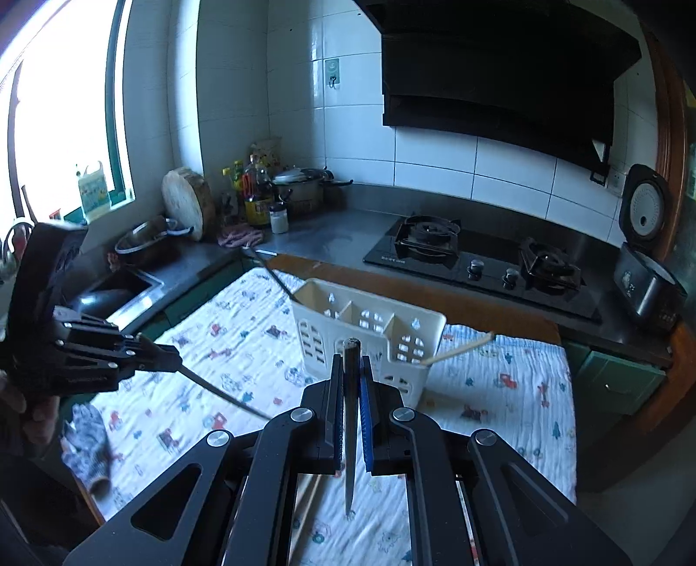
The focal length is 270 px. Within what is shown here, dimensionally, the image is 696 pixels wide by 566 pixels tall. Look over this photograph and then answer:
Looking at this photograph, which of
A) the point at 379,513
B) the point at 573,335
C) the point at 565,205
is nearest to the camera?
the point at 379,513

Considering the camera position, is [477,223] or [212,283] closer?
[212,283]

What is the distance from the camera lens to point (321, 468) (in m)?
0.065

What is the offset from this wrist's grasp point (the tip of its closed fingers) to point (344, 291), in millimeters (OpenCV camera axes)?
(-4, -43, 232)

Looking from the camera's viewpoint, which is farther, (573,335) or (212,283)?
(212,283)

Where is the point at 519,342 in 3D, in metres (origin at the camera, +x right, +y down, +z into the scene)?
(0.339, 0.091, 0.442)

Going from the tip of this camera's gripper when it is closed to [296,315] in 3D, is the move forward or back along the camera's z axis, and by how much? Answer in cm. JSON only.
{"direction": "forward", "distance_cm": 21.7}

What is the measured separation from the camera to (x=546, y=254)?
27.92 inches

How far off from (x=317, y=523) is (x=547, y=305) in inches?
27.87

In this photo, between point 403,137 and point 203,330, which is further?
point 403,137

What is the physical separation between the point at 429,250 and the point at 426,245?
2.1cm

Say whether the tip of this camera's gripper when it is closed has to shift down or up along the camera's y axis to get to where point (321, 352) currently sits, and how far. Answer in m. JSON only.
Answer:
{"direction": "down", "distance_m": 0.040}

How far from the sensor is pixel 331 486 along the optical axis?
261mm

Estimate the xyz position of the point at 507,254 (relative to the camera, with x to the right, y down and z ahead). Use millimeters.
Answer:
(560, -146, 803)

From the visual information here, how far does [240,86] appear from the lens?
2.844 feet

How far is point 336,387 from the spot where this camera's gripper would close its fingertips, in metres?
0.035

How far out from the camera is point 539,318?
0.515 m

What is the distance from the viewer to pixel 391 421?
3.01 inches

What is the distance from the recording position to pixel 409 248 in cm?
82.0

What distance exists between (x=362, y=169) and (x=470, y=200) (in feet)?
1.570

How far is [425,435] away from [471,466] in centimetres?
1.8

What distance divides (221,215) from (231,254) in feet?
0.656

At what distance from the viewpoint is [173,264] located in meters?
0.792

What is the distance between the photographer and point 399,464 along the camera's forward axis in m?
0.065

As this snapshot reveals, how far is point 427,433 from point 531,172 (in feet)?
3.573

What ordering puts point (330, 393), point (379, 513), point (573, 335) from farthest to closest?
1. point (573, 335)
2. point (379, 513)
3. point (330, 393)

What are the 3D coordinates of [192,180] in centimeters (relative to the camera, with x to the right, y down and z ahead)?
(-53.5, -40.3, 75.3)
